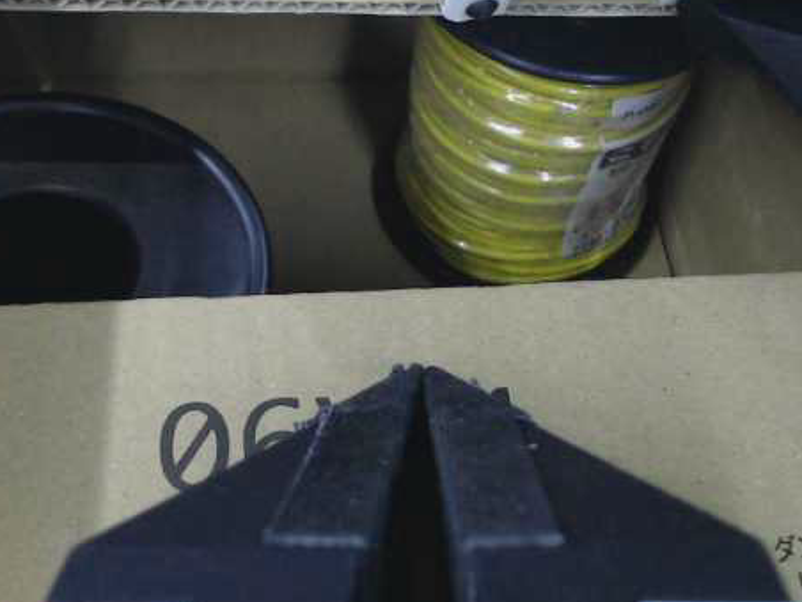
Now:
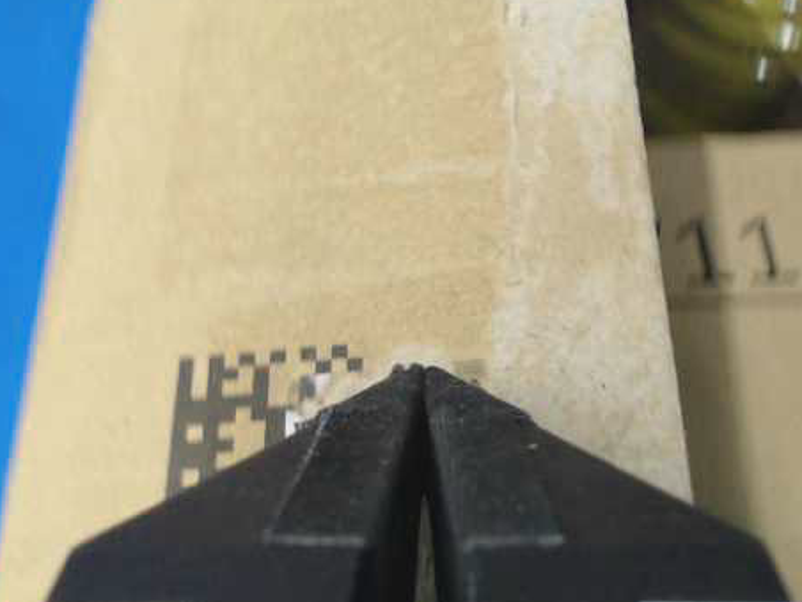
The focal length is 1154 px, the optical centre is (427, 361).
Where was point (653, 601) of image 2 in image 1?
on the gripper
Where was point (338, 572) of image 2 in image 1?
on the gripper
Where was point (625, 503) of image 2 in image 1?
on the gripper
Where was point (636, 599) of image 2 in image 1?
on the gripper
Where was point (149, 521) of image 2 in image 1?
on the gripper
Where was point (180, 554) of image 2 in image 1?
on the gripper
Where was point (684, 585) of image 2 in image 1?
on the gripper
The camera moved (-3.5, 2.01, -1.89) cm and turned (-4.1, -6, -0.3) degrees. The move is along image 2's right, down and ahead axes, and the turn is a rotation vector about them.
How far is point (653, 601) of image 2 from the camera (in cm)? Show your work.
Same point in image 1: it moves with the camera, so can't triangulate
Estimated depth ≈ 8.5 cm
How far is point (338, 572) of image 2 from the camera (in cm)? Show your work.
Same point in image 1: it moves with the camera, so can't triangulate
Estimated depth ≈ 8.6 cm
